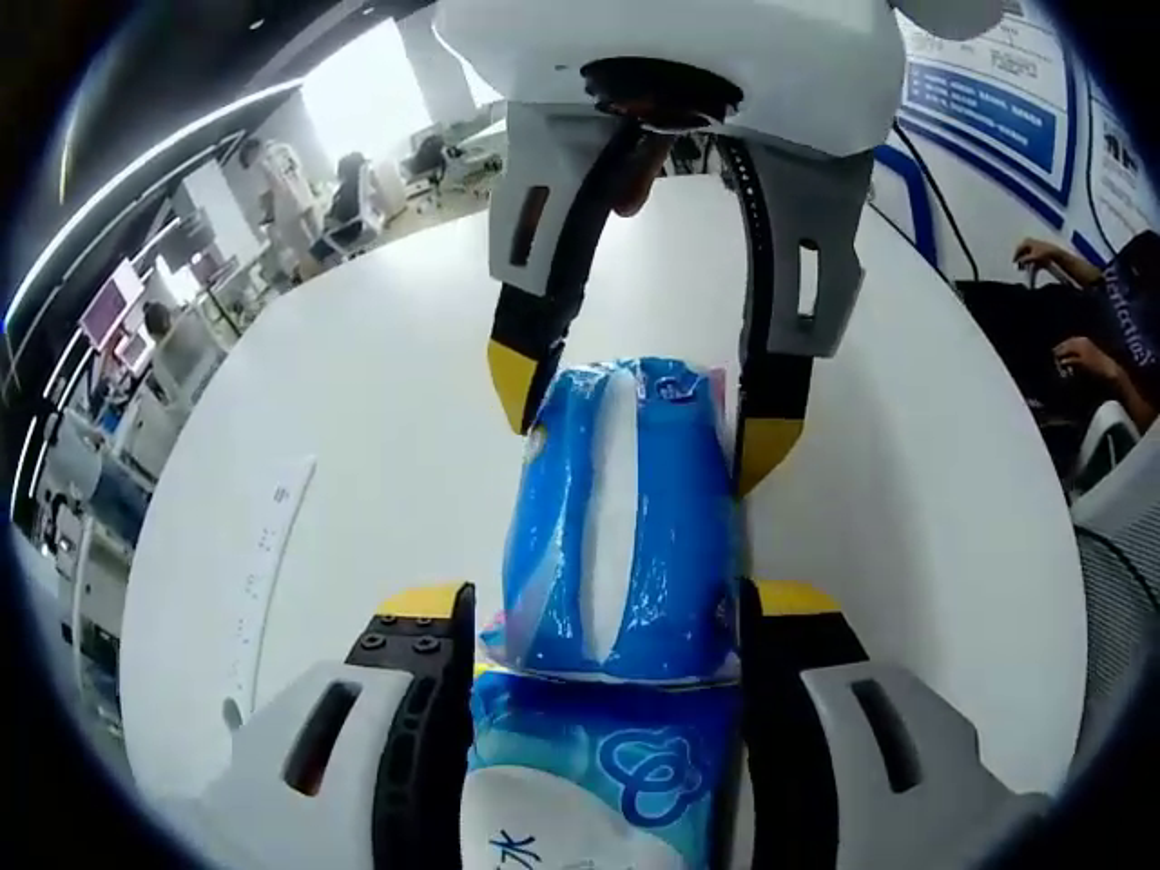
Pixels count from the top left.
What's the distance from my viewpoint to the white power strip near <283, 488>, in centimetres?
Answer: 24 centimetres
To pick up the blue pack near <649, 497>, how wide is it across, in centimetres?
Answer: 8 centimetres
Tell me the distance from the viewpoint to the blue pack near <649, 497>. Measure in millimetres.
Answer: 121 millimetres
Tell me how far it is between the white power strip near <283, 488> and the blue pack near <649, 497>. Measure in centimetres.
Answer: 31 centimetres
